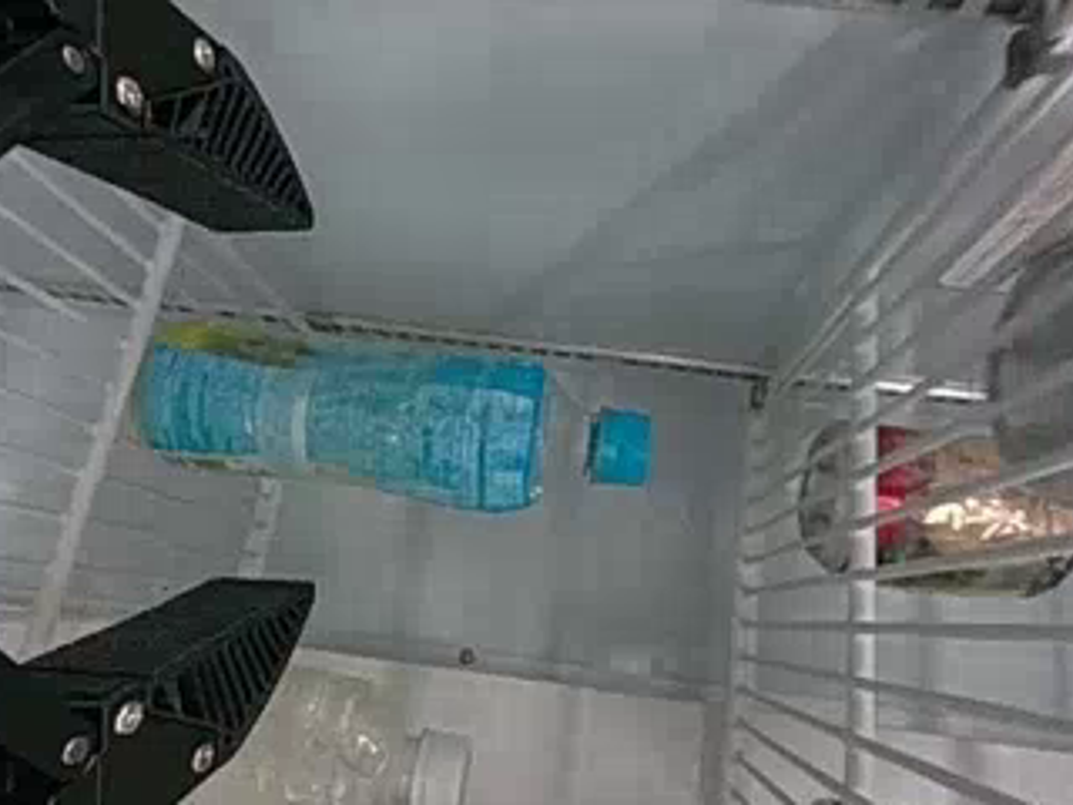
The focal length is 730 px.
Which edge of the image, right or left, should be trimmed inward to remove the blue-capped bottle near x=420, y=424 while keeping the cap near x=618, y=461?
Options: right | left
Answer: left
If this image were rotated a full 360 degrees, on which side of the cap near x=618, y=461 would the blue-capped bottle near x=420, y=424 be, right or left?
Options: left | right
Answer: left
